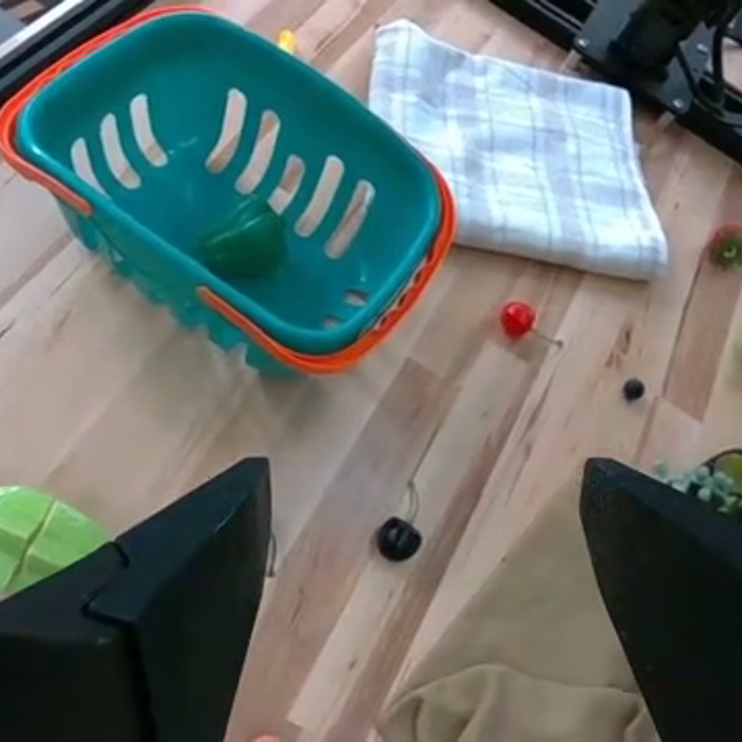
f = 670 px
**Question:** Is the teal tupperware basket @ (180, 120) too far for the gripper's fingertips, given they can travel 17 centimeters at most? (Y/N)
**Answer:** Y.

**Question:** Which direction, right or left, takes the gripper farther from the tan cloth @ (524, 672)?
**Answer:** Left.

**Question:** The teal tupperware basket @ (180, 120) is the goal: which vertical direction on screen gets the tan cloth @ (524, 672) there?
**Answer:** Up.

